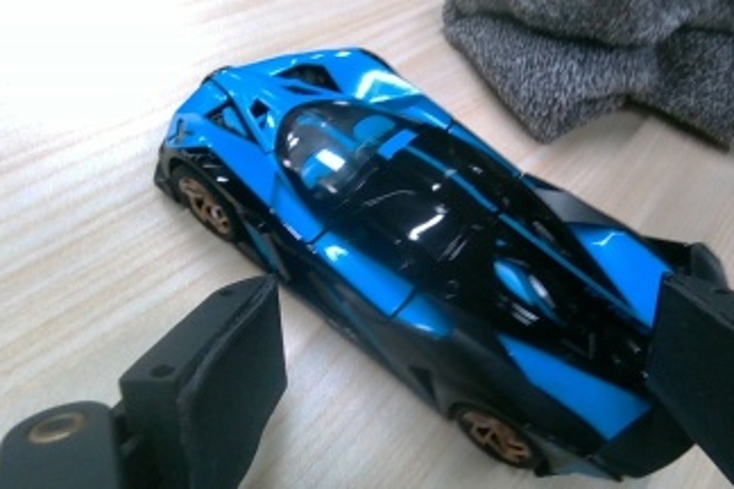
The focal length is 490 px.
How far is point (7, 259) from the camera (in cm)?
11.6
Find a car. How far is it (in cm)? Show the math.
Position in the image: (488, 284)
Edges: (180, 109), (643, 377)
Span in pixels = √((643 - 180)² + (377 - 109)²) = 535 px
True span ≈ 11.5 cm
Depth = focal length × true span / span in pixels = 490 × 11.5 / 535 = 10.5 cm
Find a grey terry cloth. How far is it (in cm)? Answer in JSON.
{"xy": [703, 75], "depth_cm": 18.8}
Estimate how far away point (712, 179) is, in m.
0.196
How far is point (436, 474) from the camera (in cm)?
11.4
